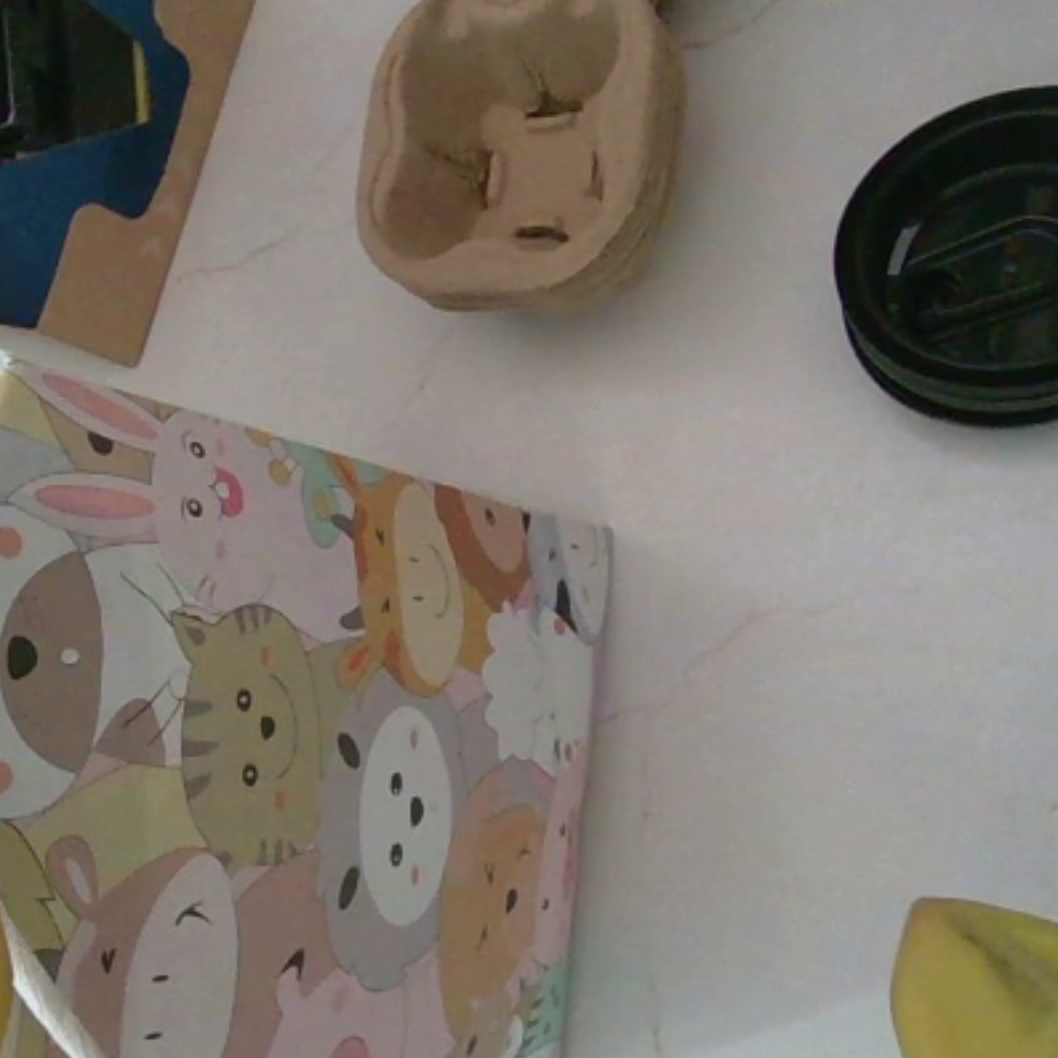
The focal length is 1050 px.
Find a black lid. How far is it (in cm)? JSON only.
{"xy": [1024, 249], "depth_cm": 29.1}
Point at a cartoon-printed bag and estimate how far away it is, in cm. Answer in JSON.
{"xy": [238, 691], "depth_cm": 20.4}
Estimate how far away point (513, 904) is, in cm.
29.7
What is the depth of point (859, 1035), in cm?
31.7
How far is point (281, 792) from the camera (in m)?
0.21
